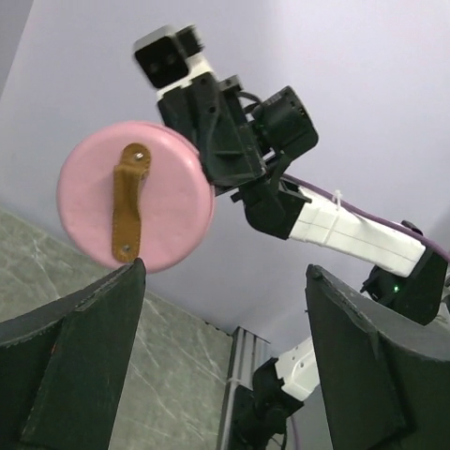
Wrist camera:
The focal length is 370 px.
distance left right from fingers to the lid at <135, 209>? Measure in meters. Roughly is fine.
0.06m to the left, approximately.

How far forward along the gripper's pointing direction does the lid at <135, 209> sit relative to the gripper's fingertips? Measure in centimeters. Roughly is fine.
Looks like 8cm.

